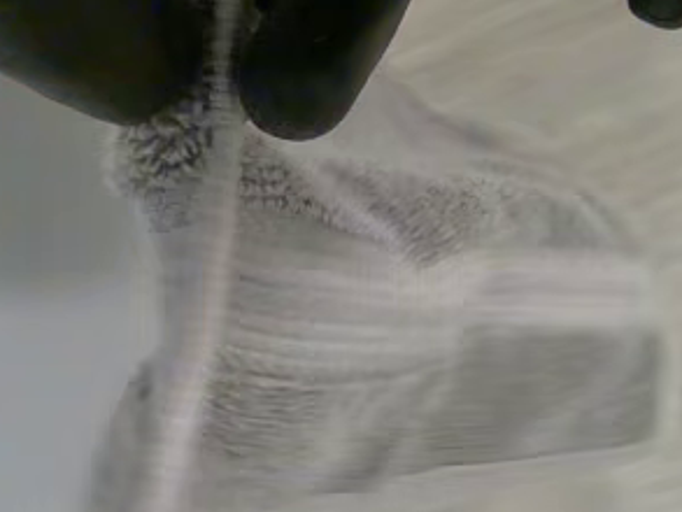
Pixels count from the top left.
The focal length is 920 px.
Give me the range from the camera to point <671, 471>. Report lengths in inches. A rough figure will do. Digits only.
Answer:
22
Please report the distance between the lens and point <613, 110>. Report lengths in inches. A rough figure will do. Digits only.
Answer:
24
Estimate depth: point <587, 506>. Report lengths in inches. A rough figure will do. Digits only.
Answer:
23
Is point <678, 198> nearer than 38 inches to the camera or not?
Answer:
Yes
How much distance lies between point <613, 110> and point <664, 431>, point to point? Report lengths in inches. A rough figure will do. Digits only.
Answer:
8
What depth does the camera see point <664, 431> at? Report lengths in inches. A rough figure will do. Digits only.
Answer:
22
I want to know how far point <678, 198> is from point <587, 506>. Report lengths in inches. A rough figure will do. Digits only.
Answer:
8
